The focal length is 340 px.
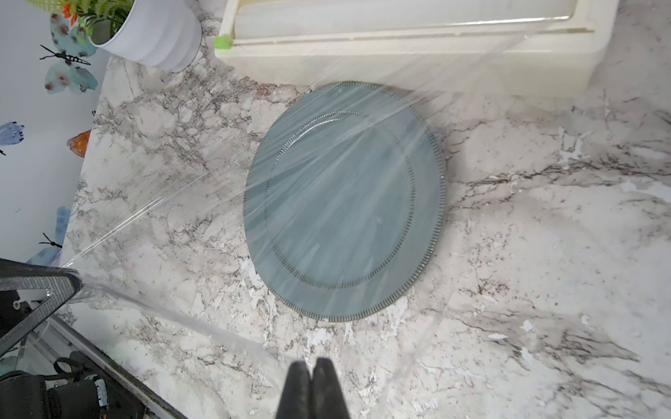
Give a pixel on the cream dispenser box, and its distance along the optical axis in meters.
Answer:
(418, 7), 0.268 meters

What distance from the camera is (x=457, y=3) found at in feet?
0.832

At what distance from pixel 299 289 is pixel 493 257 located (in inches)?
7.18

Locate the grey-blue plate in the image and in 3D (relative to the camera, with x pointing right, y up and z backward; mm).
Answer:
(345,255), at (8, -41, -343)

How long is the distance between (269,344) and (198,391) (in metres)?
0.122

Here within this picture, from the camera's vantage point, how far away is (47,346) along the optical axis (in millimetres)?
572

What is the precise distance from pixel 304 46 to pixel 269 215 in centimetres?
17.4

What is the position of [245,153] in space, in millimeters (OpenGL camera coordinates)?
(-117, 67, -425)

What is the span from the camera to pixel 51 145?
621 millimetres

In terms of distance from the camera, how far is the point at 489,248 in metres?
0.291

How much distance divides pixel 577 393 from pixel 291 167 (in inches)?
11.65

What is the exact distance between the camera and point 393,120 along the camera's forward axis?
1.115 ft

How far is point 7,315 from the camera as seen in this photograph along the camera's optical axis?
21.0 centimetres

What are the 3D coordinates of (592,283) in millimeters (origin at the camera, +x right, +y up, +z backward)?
(176, -47, -260)

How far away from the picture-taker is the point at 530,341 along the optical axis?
0.892 ft

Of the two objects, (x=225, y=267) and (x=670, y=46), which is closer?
(x=670, y=46)

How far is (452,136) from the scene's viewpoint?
1.030 feet

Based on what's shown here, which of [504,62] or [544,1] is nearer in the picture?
[544,1]

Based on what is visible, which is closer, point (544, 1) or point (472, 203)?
point (544, 1)
